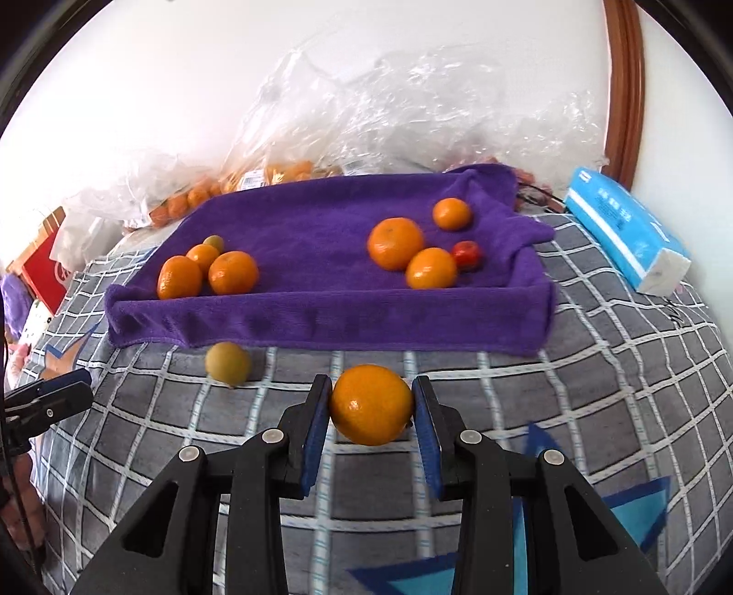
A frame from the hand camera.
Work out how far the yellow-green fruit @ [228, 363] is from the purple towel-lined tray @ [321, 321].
60mm.
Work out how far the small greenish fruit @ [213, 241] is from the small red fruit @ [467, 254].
232mm.
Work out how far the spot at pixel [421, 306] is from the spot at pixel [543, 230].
118mm.
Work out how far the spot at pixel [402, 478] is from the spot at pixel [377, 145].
339mm.
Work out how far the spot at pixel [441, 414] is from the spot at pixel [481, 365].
71mm.
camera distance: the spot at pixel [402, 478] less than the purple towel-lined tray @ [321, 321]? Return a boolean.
True
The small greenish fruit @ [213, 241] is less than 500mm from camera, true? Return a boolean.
True
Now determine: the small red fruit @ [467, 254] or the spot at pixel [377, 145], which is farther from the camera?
The spot at pixel [377, 145].
